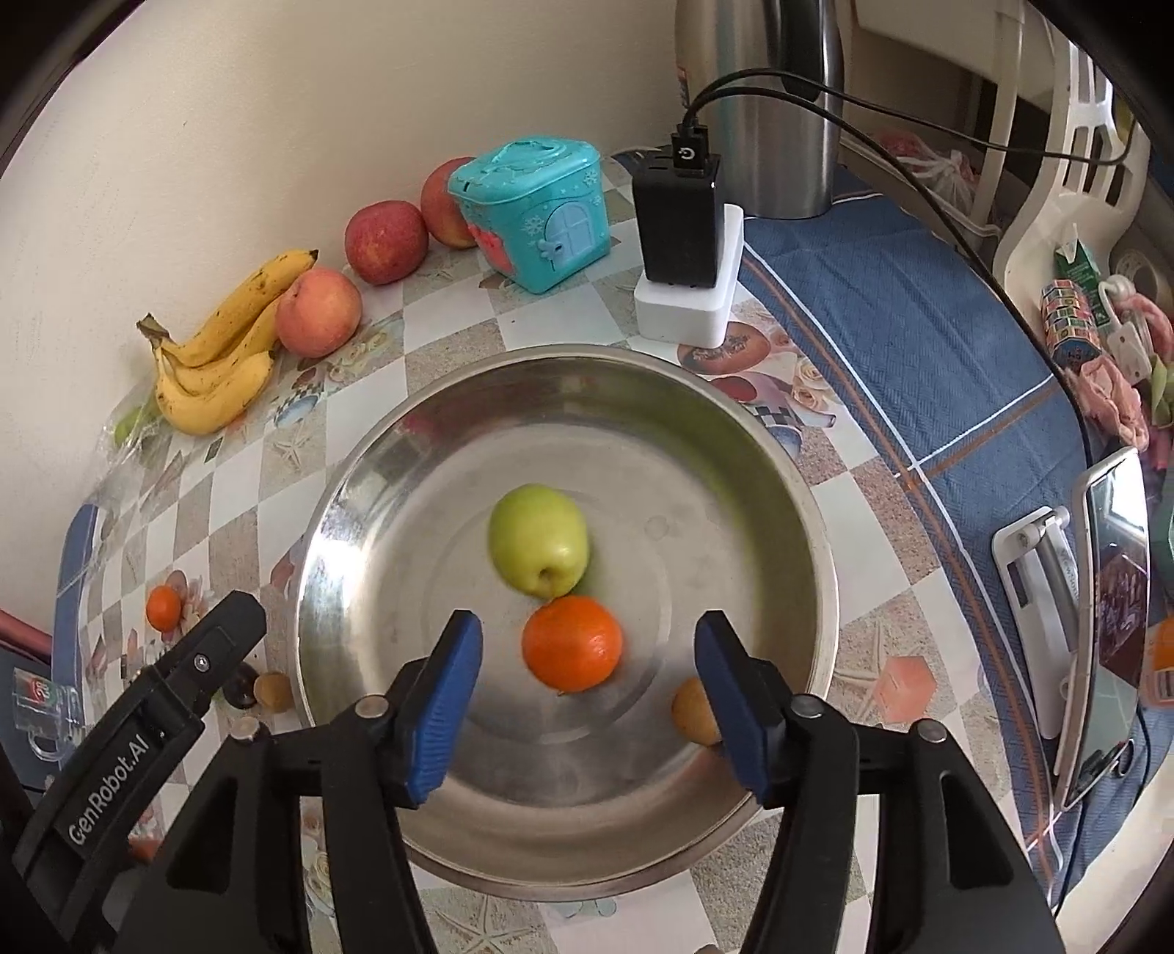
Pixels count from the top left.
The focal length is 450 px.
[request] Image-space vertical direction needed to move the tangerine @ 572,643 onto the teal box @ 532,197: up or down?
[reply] Up
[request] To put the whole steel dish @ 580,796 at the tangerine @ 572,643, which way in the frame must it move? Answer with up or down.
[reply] Up
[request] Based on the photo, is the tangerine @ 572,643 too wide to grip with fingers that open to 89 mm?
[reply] Nope
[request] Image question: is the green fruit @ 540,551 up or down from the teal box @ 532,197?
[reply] Down
